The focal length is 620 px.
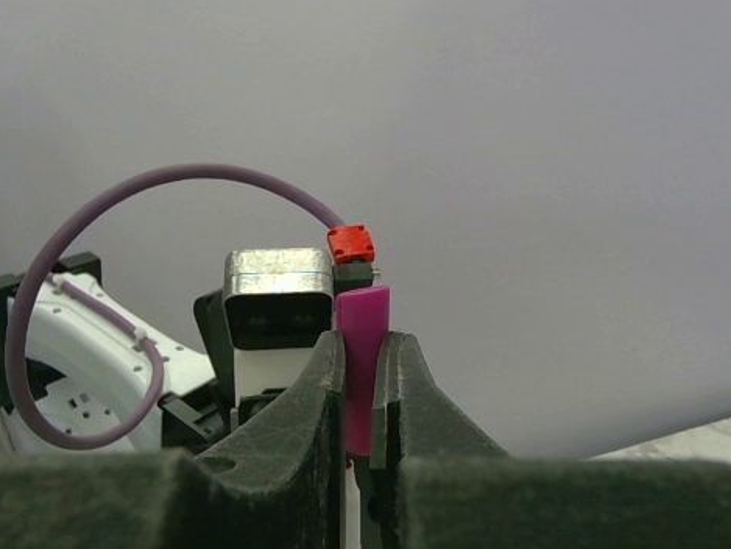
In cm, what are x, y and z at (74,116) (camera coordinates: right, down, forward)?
(-33.0, -18.0, 70.7)

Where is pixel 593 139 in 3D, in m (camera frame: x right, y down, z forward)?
(0.286, -0.169, 0.753)

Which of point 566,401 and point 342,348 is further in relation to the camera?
point 566,401

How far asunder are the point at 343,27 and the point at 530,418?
551mm

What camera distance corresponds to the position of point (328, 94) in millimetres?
722

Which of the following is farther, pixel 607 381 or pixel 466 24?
pixel 607 381

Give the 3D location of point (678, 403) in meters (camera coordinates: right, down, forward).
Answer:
(0.434, 0.178, 0.825)

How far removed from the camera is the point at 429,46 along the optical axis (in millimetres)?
720

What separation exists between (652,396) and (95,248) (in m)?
0.740

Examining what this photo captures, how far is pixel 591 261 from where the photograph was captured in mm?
780

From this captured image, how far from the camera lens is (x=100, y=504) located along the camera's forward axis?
0.111ft

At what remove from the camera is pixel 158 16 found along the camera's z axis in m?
0.695

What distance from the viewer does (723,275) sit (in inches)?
31.31

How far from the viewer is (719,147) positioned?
76.7 centimetres

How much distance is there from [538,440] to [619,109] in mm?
446

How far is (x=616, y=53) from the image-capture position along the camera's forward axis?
0.738m

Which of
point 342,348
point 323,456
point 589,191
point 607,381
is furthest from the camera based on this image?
point 607,381

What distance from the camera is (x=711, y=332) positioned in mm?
809

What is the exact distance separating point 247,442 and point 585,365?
2.604 feet

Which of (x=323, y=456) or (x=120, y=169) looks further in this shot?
(x=120, y=169)

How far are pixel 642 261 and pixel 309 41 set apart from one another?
19.82 inches

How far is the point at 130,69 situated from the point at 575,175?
54.5cm

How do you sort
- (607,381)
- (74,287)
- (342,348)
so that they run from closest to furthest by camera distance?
(342,348)
(74,287)
(607,381)
